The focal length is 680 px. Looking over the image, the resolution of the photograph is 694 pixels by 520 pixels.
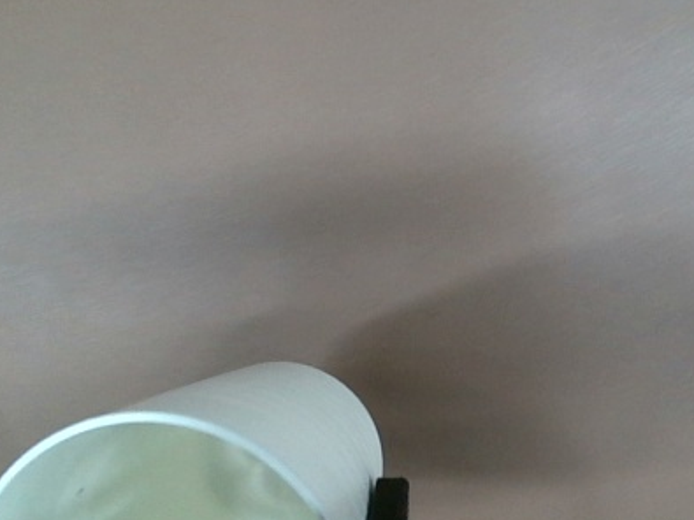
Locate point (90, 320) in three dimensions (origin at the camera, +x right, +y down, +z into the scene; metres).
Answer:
(-0.092, 0.022, 0.255)

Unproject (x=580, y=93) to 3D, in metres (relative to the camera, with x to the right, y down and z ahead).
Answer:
(0.072, -0.051, 0.203)

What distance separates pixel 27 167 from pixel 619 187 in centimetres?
20.3

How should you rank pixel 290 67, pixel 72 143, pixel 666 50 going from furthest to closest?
pixel 72 143 → pixel 290 67 → pixel 666 50

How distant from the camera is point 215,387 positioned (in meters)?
0.15

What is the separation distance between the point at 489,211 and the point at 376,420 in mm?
81

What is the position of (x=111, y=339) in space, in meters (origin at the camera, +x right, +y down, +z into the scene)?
(-0.084, 0.029, 0.254)

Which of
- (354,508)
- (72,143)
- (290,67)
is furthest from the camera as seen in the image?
(72,143)

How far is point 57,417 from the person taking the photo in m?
0.26

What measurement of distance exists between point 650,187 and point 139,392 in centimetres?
19.0

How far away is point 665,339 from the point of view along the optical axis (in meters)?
0.21

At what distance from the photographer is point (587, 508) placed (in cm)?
21.9

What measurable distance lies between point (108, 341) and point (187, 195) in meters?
0.06

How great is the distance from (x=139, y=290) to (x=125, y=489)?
0.313 feet

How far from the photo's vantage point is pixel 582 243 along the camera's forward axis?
208mm

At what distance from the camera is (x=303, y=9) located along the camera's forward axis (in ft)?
0.72

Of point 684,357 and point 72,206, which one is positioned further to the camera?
point 72,206

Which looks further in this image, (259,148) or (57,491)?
(259,148)

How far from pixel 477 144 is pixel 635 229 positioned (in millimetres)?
56

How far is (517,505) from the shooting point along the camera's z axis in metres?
0.23

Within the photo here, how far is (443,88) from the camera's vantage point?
0.699 feet

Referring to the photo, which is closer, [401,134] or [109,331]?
[401,134]

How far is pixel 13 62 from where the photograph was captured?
24.9 cm
